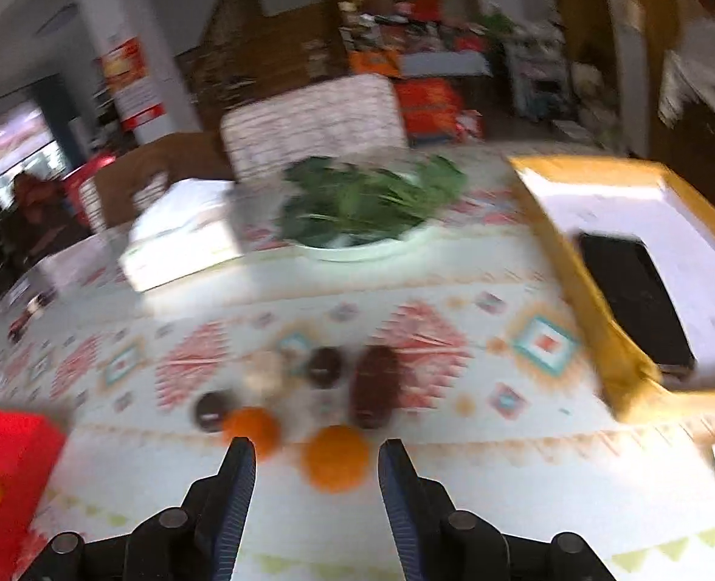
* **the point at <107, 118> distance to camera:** 225.7 cm
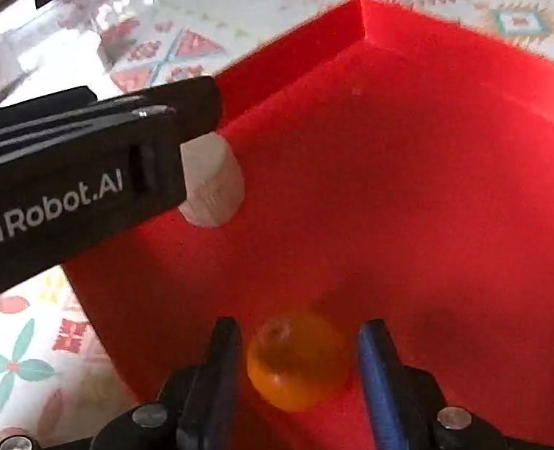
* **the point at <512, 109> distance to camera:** 21.4 cm
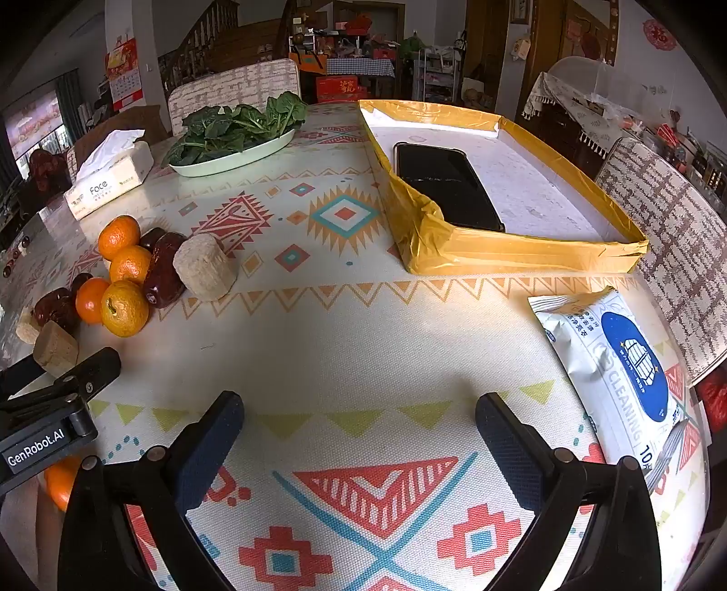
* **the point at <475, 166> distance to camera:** 25.9 cm
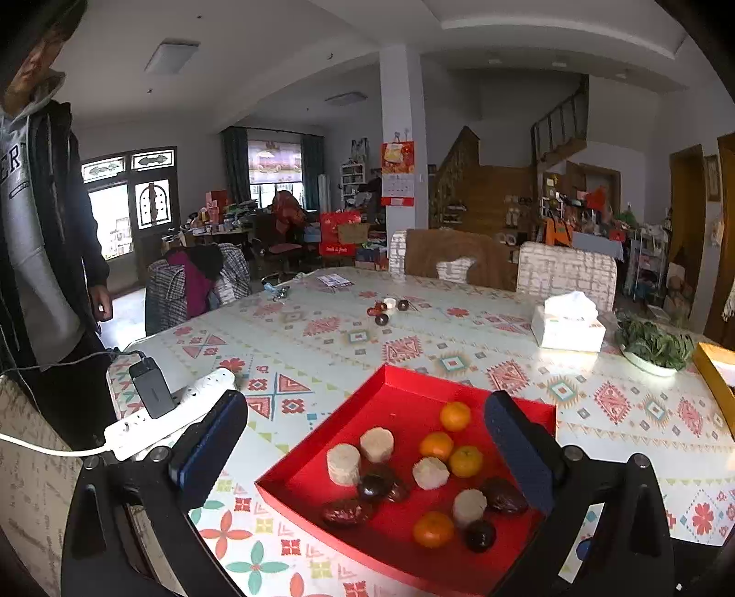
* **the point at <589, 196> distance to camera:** 219.3 cm
